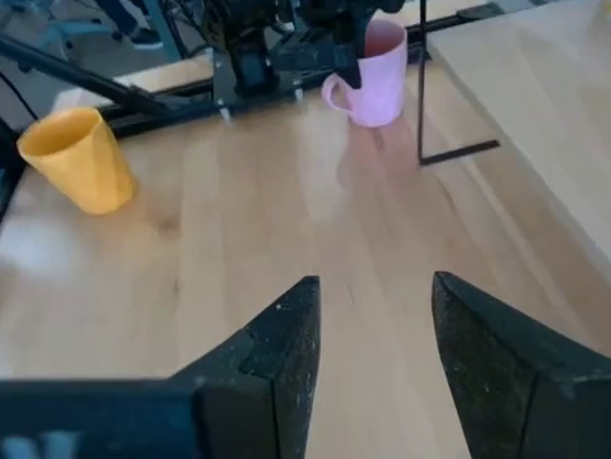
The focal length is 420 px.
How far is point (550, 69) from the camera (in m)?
0.289
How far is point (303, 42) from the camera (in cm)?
35.7
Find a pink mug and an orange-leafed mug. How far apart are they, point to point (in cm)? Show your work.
Pink mug: pixel (374, 101), depth ≈ 48.4 cm
Orange-leafed mug: pixel (88, 161), depth ≈ 43.1 cm
Offset in the image plane ≈ 31.3 cm
Depth offset = 48.4 - 43.1 = 5.3 cm
Total distance = sqrt(offset in the image plane^2 + depth offset^2) = sqrt(31.3^2 + 5.3^2) = 31.7 cm
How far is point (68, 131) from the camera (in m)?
0.460
